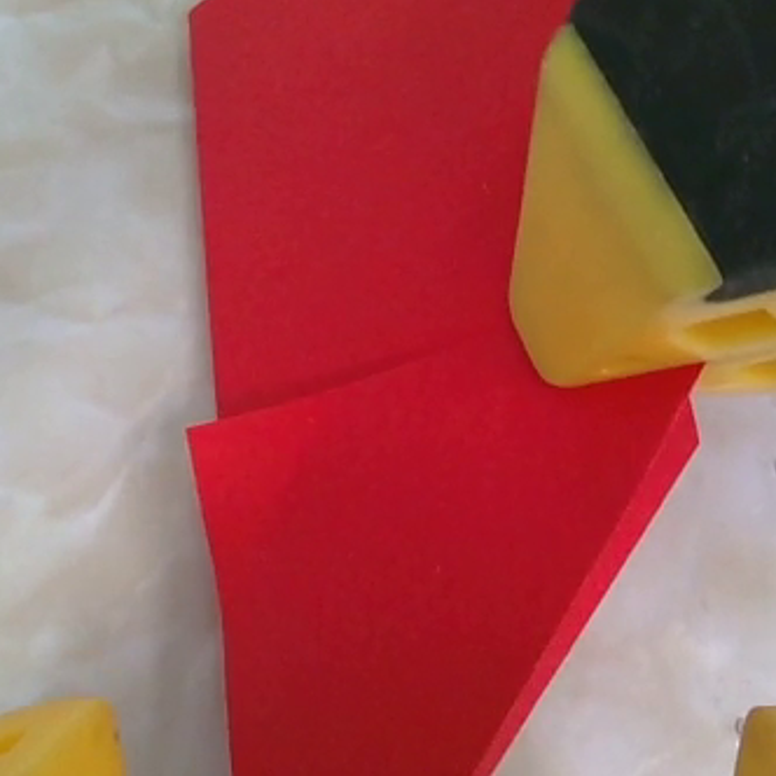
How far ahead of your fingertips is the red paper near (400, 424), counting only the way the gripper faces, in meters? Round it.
roughly 0.05 meters
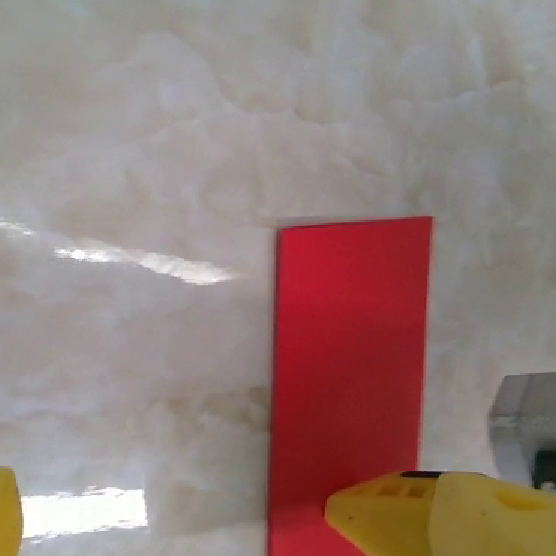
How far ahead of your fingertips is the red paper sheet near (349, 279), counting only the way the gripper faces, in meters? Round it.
roughly 0.16 meters
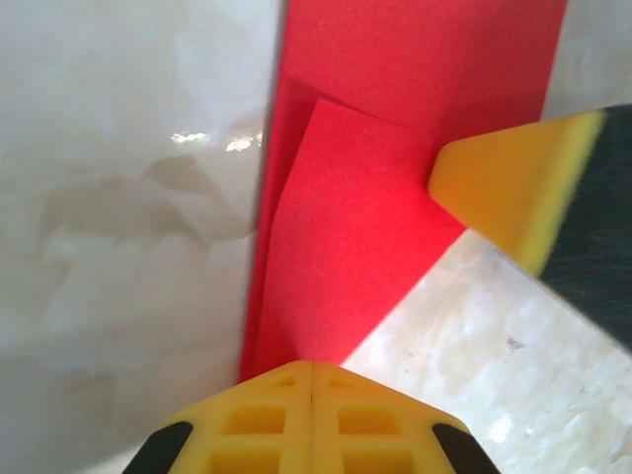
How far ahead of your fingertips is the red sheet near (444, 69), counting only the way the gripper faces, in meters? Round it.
roughly 0.05 meters
